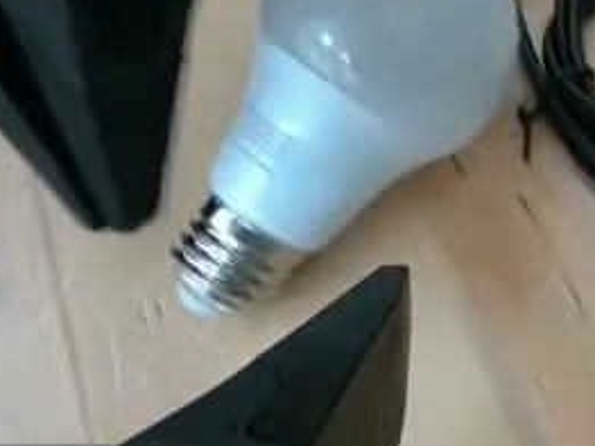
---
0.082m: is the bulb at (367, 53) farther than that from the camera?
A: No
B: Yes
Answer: B: Yes
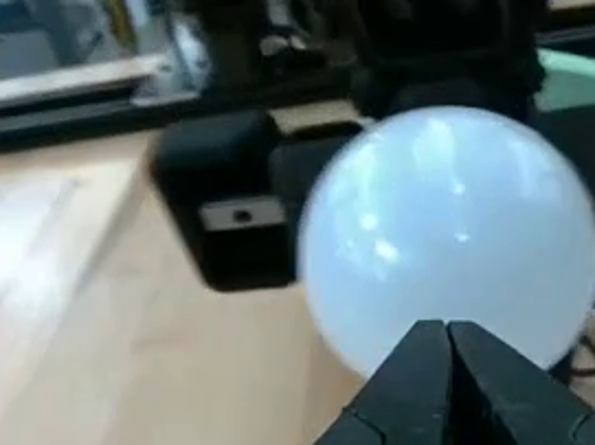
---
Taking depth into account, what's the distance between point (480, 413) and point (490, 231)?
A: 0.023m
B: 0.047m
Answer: B: 0.047m
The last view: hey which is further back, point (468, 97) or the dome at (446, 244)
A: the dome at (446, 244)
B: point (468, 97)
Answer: B: point (468, 97)
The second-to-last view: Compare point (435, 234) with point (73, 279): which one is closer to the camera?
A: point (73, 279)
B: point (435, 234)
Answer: B: point (435, 234)
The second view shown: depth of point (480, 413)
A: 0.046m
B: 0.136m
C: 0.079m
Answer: C: 0.079m
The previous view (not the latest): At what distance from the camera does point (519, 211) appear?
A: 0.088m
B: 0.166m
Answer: B: 0.166m
